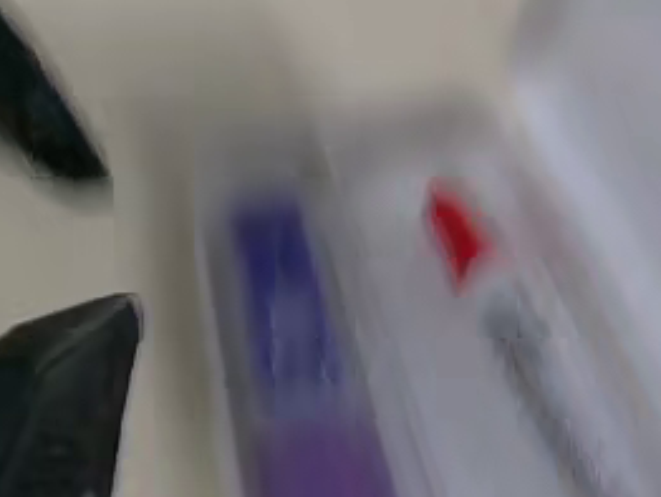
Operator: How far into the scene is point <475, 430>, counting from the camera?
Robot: 22.1 cm
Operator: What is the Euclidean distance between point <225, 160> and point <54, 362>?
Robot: 21.8 cm
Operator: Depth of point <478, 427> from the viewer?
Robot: 22.1 cm
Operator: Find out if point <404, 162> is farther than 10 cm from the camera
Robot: yes
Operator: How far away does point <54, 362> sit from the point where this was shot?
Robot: 8.0 cm
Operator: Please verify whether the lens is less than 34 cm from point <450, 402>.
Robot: yes
